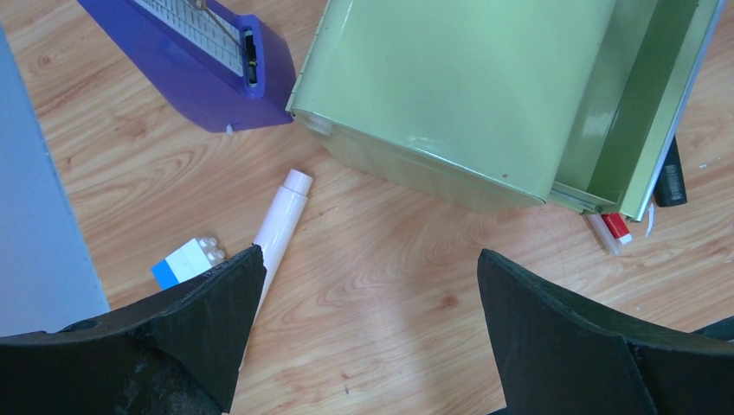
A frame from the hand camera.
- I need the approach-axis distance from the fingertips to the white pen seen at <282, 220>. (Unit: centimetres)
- around 14.5 cm
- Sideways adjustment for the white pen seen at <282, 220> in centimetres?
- left: 8.9 cm
